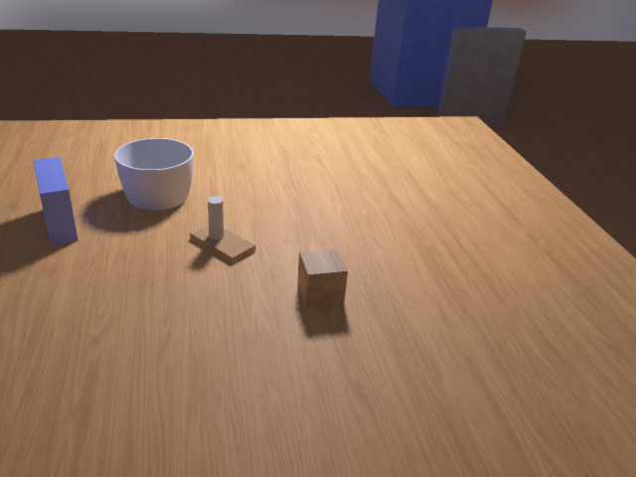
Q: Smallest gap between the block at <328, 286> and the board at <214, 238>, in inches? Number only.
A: 3.3
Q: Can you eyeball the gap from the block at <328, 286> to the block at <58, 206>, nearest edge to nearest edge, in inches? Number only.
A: 11.1
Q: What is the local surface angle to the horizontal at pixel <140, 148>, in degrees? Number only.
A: 87
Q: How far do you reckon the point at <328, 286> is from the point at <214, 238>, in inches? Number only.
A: 7.1
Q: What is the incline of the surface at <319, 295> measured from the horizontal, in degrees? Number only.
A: 90
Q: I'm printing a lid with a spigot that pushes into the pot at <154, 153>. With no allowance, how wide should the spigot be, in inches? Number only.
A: 4.0
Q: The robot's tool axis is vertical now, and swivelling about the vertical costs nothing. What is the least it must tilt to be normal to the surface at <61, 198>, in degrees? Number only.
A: 90
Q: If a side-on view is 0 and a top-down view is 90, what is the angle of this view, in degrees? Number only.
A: 32
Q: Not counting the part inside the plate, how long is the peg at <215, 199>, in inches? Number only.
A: 2.1
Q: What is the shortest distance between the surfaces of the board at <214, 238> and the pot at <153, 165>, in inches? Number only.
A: 2.9
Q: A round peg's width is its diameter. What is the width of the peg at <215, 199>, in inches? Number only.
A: 0.7
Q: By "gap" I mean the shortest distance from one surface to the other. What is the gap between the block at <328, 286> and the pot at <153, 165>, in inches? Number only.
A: 9.0
